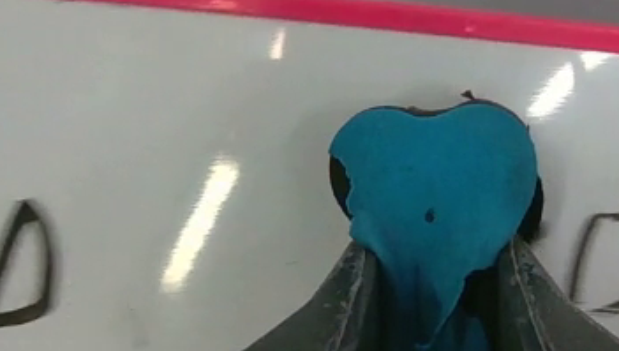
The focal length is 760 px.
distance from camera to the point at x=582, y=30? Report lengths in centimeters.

Estimated at 14.3 cm.

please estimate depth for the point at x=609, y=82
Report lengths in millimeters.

Looks like 144 mm.

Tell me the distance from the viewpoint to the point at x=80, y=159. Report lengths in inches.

Maybe 6.1 in.

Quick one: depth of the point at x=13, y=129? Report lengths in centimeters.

15.5 cm from the camera.

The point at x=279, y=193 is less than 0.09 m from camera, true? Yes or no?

No

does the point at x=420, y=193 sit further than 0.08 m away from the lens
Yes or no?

Yes

